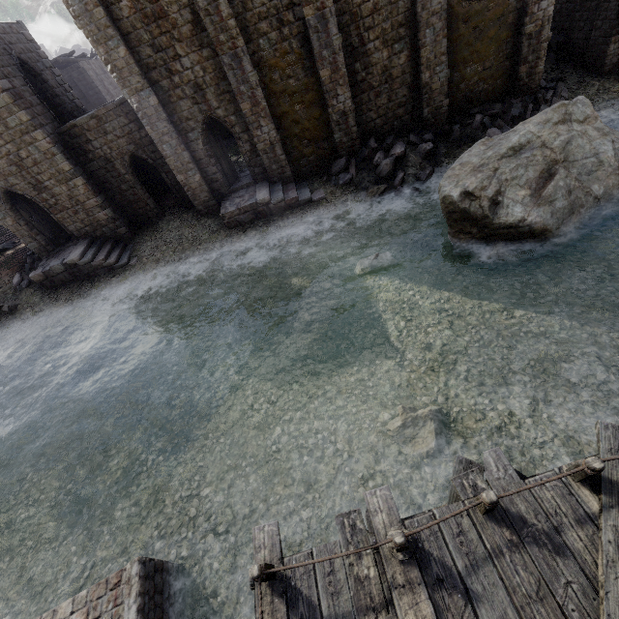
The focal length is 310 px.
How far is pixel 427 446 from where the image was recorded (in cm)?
806

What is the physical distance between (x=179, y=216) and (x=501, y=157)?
59.0 ft

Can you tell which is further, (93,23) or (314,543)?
(93,23)

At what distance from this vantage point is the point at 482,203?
1112cm

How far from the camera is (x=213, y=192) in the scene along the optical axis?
1906 centimetres

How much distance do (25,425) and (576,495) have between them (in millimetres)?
18487

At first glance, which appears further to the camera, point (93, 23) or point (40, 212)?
point (40, 212)

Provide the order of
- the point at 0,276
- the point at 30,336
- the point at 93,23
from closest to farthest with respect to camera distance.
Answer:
1. the point at 93,23
2. the point at 30,336
3. the point at 0,276

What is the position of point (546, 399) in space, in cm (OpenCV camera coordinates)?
(625, 238, 815)

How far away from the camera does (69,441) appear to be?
12008mm

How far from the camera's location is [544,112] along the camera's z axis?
11930 millimetres

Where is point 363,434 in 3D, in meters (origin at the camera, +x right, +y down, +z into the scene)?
(1.55, 3.62, 8.95)

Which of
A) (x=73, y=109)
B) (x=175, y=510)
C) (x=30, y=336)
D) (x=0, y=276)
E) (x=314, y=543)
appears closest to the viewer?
(x=314, y=543)

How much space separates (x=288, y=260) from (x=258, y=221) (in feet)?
13.2

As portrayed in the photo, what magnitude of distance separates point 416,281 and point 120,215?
60.3 ft

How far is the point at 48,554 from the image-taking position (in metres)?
9.19

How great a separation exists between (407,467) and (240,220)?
49.6ft

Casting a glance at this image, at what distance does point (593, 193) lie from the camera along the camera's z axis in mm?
11523

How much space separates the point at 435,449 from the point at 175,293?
46.5 ft

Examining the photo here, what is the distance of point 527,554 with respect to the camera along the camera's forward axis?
4.48m

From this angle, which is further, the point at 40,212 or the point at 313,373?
the point at 40,212

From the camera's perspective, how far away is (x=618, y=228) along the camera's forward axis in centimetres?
1141

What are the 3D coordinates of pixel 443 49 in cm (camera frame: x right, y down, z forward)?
(660, -1280, 1526)
